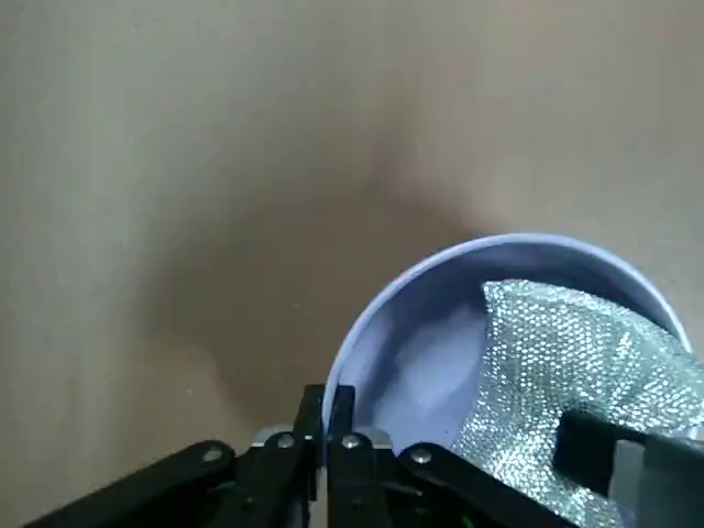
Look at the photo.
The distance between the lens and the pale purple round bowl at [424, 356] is 18.9 centimetres.
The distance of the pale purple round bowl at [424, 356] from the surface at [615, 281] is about 8.1 centimetres.
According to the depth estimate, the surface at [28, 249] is 16.9 centimetres from the camera.
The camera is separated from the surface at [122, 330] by 17.9 centimetres.
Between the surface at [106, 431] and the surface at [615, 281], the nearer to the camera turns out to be the surface at [615, 281].
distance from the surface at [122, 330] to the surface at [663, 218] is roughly 24.6 centimetres
